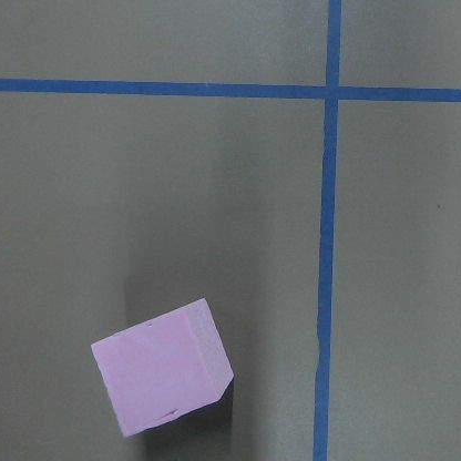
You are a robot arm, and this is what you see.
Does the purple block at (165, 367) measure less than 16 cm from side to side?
yep
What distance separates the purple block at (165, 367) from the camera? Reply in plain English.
From the lens, the purple block at (165, 367) is about 31.0 cm away.
